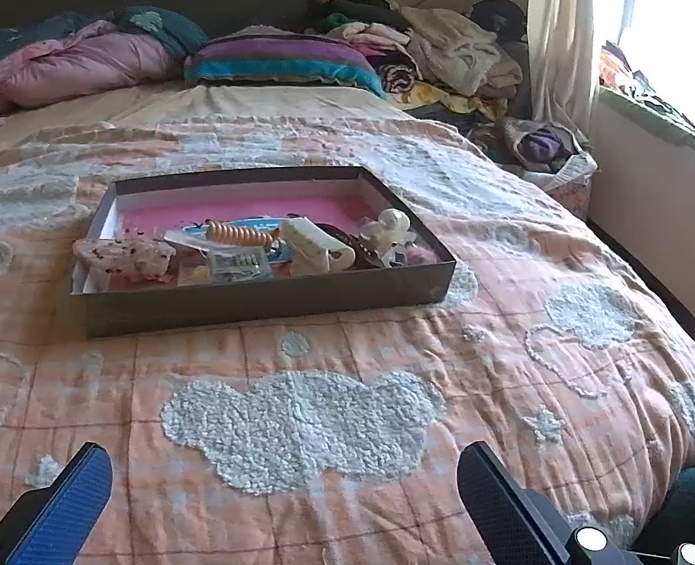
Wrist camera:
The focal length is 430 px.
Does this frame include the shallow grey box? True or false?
True

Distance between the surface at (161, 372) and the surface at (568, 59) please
~203.3 centimetres

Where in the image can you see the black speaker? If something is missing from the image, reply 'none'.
none

